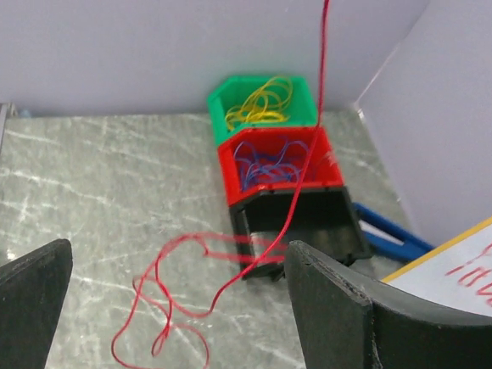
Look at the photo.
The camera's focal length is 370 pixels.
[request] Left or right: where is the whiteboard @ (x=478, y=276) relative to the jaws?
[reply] right
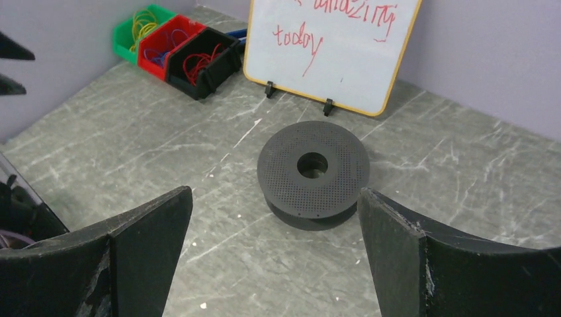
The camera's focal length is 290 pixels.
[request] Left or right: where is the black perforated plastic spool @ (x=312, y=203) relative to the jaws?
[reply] right
